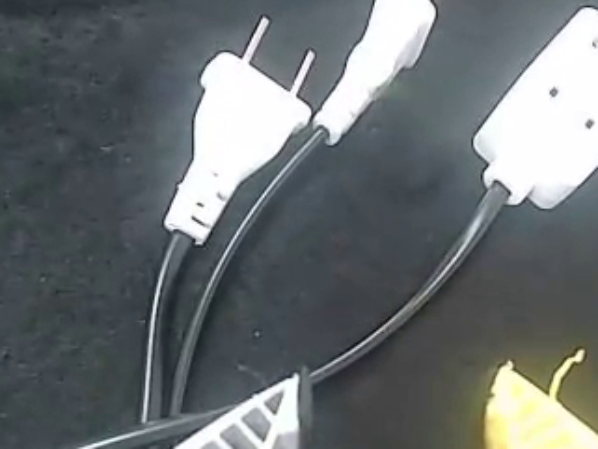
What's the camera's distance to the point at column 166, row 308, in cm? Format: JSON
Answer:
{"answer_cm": 17.3}
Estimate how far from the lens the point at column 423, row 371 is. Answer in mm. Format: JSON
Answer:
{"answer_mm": 186}
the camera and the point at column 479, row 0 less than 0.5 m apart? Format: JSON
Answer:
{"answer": true}
